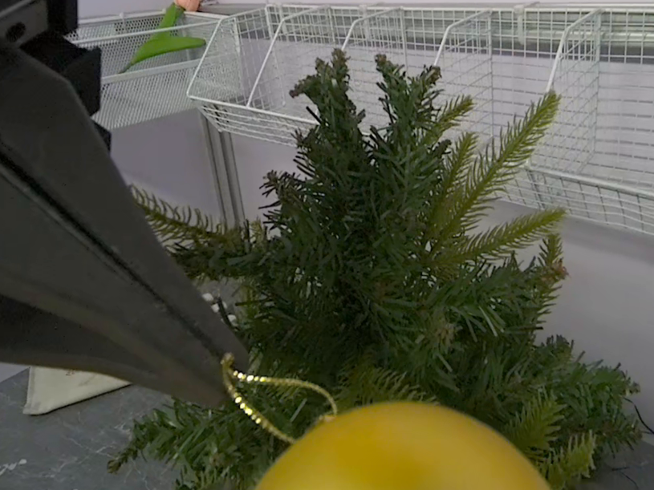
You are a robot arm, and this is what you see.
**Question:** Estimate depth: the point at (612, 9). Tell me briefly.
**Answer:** In camera coordinates, the point at (612, 9) has a depth of 41.3 centimetres.

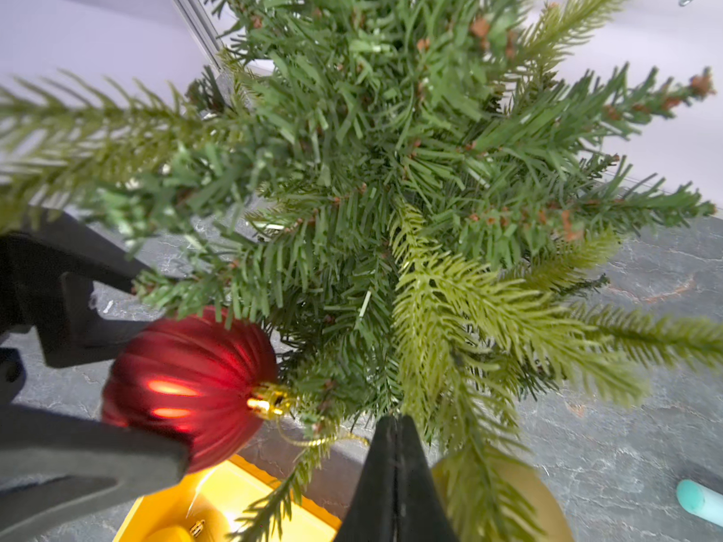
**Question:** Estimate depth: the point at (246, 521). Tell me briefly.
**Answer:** In camera coordinates, the point at (246, 521) has a depth of 12.8 centimetres.

